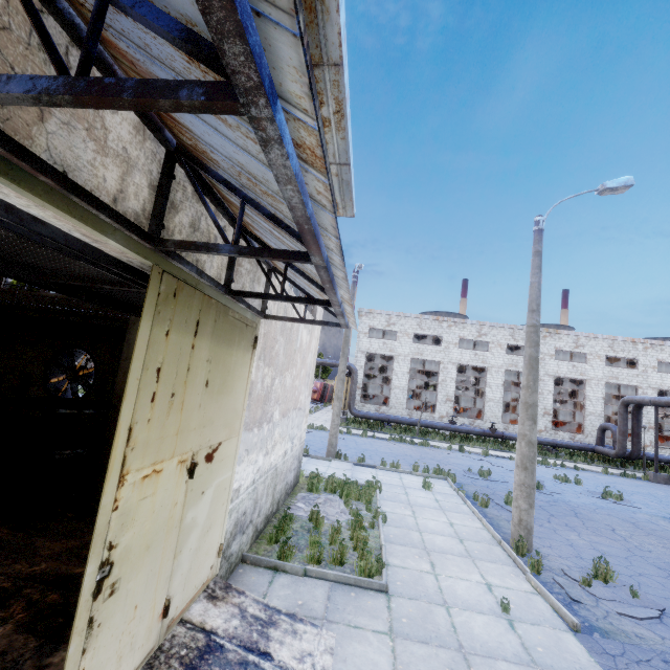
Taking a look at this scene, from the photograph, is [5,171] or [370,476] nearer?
[5,171]

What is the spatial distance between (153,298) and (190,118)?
148cm

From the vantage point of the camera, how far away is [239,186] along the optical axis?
2689 mm

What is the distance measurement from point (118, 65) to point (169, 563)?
453 centimetres

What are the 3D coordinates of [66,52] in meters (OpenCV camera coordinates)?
(-1.54, -1.62, 1.92)

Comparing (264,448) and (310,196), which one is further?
(264,448)

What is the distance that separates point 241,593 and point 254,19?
619cm

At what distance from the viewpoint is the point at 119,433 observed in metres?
2.69

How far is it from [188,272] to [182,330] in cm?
58

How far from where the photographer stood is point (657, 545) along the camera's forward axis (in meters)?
9.99

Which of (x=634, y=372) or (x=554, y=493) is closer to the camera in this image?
(x=554, y=493)

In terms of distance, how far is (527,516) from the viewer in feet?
27.5

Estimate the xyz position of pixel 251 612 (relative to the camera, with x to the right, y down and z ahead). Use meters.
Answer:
(-1.14, 3.80, 4.59)

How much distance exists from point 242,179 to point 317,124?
4.83 ft

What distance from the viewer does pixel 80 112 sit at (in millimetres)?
2047

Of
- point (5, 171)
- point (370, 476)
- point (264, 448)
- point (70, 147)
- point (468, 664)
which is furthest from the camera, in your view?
point (370, 476)

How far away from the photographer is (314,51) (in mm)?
6824

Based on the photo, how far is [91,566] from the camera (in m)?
2.56

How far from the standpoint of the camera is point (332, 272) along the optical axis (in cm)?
297

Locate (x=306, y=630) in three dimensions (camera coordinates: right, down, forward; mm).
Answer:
(-397, 4076, 4617)

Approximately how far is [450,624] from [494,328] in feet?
104

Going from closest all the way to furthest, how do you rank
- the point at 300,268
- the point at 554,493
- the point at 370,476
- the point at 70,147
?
the point at 70,147
the point at 300,268
the point at 370,476
the point at 554,493

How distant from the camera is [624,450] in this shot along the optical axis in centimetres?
2405
